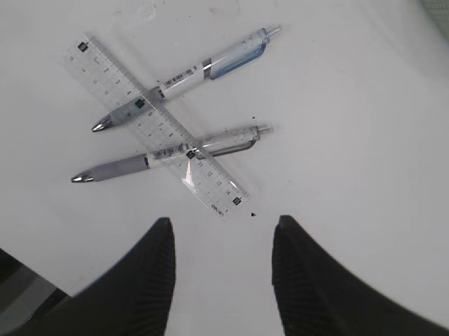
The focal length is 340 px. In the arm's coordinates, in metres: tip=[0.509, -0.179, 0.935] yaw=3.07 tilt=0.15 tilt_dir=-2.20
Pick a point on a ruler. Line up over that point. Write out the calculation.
Ruler: at (156, 125)
Spot straight below the gripper: (203, 133)
Gap right in the picture ≈ -0.034 m
Gap up in the picture ≈ 0.009 m
Picture right, in the arm's axes = (cos(yaw), sin(yaw)) = (cos(3.07), sin(3.07)) = (-0.997, 0.072)
Picture up, in the arm's axes = (-sin(yaw), cos(yaw)) = (-0.072, -0.997)
Move = gap right × picture right + gap up × picture up = -0.034 × (-0.997, 0.072) + 0.009 × (-0.072, -0.997) = (0.033, -0.011) m
Goal = tip + move = (0.509, -0.179) + (0.033, -0.011) = (0.542, -0.190) m
Distance to move = √(0.033² + (-0.011)²) = 0.035 m
Already lined up (within 0.02 m)? 0.035 ≥ 0.02, so no
